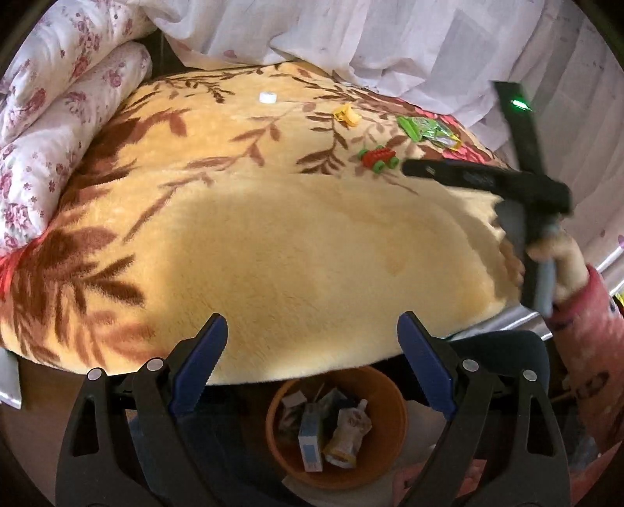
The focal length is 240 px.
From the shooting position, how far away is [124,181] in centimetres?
18.6

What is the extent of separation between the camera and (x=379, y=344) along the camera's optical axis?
0.569 feet

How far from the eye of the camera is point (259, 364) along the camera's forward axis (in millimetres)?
143

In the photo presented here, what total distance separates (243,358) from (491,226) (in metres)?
0.367

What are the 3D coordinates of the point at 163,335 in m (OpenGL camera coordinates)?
(-0.093, -0.051, -0.121)

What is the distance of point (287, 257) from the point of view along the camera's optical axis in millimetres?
172

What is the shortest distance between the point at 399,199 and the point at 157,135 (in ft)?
1.100

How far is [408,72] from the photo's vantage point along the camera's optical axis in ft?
1.610

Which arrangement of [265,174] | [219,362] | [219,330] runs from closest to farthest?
1. [219,330]
2. [219,362]
3. [265,174]

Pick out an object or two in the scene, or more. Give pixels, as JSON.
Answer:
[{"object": "orange bin", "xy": [390, 460]}]

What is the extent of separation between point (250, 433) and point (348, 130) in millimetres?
574

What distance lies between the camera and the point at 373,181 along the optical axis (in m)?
0.285

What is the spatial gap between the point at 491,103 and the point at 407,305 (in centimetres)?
85.4

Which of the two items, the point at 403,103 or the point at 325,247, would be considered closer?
the point at 325,247

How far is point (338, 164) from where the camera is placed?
298mm

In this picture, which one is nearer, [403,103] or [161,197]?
[161,197]

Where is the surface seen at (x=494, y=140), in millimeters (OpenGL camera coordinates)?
(612, 381, -575)

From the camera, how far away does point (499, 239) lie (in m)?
0.269
